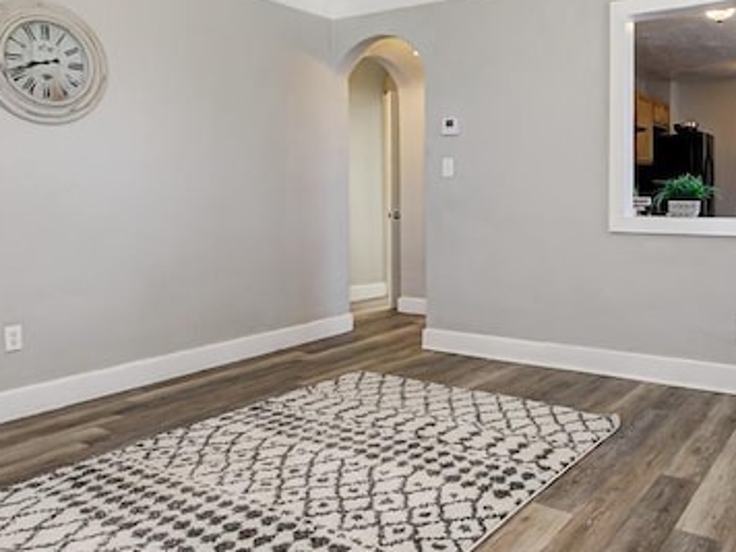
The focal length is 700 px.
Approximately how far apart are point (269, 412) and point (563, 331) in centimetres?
179

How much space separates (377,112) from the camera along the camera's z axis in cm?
692

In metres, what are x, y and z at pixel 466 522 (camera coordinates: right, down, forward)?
(0.31, 0.75, 2.15)

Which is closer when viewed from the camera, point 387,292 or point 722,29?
point 722,29

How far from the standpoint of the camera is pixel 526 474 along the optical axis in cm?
249

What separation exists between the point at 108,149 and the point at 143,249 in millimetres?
560

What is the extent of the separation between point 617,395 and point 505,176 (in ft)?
4.86

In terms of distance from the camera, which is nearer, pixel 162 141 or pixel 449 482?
pixel 449 482

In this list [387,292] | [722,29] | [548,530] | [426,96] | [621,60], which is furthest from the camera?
[387,292]

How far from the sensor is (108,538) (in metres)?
2.15

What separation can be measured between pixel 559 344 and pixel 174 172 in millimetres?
2437

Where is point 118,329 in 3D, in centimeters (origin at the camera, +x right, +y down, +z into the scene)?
(-131, 28, 382)

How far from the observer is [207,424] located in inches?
125

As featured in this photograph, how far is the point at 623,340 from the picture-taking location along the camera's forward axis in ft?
12.5

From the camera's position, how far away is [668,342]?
367 cm

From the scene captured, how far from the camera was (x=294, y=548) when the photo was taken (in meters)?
2.03

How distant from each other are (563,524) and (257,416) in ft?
5.18

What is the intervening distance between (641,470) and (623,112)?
2.04 meters

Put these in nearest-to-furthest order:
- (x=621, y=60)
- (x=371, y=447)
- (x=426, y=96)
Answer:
1. (x=371, y=447)
2. (x=621, y=60)
3. (x=426, y=96)

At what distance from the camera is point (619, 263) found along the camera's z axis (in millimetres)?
3811

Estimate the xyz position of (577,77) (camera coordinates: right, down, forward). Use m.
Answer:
(1.20, -1.13, 3.84)

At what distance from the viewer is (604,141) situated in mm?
3775
